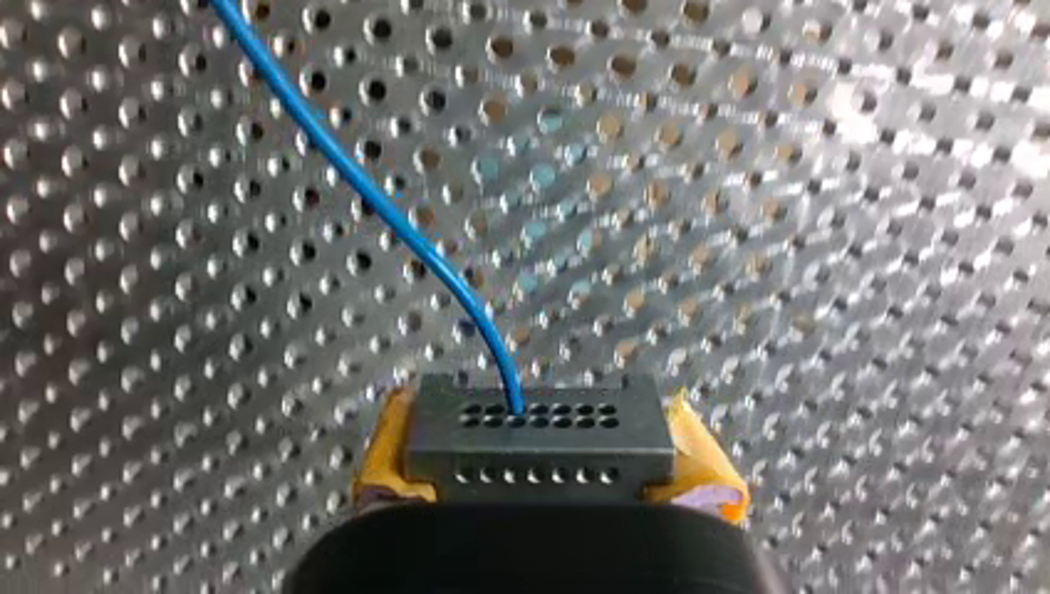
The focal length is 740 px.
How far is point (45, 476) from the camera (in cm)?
29.5
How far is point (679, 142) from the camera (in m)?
0.252
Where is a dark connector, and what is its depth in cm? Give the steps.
Position in the image: (541, 429)
Endpoints: (405, 434), (672, 441)
Apparent size = √((672 − 405)² + (441 − 434)²) = 267 px
Actual size ≈ 4.1 cm
Distance = focal length × actual size ÷ apparent size = 740 × 4.1 ÷ 267 = 11.4 cm
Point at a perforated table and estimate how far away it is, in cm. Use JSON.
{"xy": [845, 248], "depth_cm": 26.2}
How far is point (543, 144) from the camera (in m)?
0.254
